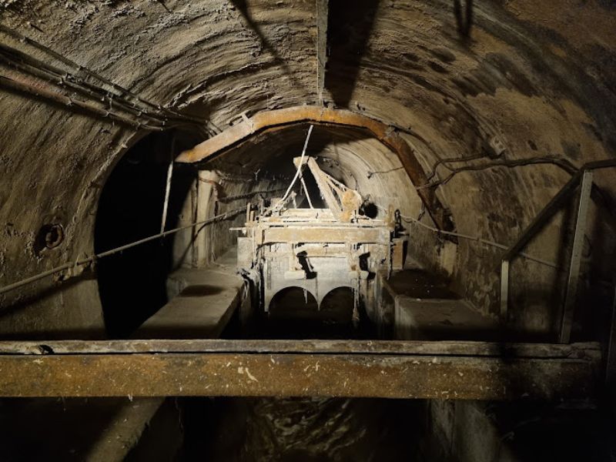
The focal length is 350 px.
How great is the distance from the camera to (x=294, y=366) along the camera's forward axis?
1.88 meters

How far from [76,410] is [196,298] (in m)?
3.19

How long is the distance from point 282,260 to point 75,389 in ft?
21.1

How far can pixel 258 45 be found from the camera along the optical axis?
397 cm

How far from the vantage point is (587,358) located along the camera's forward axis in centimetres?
185

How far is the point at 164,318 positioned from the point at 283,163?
11.2 m

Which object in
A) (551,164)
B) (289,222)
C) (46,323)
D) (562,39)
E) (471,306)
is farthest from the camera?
(289,222)

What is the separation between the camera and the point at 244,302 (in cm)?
766

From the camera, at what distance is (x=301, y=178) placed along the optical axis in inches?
354

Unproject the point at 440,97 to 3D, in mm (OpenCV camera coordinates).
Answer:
(1612, -1631, 4332)

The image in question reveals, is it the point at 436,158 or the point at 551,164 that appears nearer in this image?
the point at 551,164

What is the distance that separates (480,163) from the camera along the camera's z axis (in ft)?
15.5

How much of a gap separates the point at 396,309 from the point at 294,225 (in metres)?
2.70

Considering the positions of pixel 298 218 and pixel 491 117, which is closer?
pixel 491 117

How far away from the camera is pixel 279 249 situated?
819 centimetres

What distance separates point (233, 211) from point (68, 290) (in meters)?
6.99

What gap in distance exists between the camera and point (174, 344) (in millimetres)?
1938

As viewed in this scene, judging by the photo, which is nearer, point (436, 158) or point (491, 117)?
point (491, 117)

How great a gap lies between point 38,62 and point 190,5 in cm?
124

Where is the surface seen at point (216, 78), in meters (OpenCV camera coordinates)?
(-1.20, -2.01, 4.68)

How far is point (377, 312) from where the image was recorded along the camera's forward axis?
7.83 meters

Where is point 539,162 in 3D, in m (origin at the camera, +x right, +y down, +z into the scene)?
(2.23, -0.67, 3.43)

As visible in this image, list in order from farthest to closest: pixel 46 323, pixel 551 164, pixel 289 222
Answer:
pixel 289 222 → pixel 46 323 → pixel 551 164
